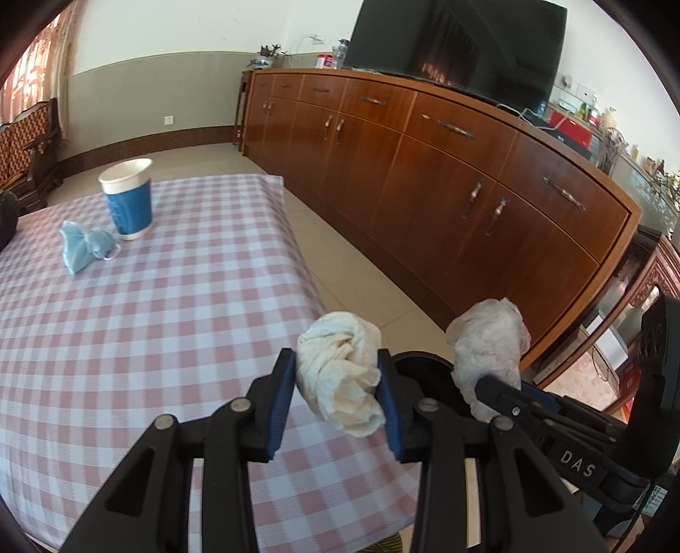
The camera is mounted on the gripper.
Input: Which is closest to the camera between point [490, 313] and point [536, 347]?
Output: Point [490, 313].
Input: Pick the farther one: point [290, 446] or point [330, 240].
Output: Point [330, 240].
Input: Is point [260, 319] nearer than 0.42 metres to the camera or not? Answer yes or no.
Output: Yes.
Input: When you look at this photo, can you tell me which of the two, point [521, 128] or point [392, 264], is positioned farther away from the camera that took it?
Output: Point [392, 264].
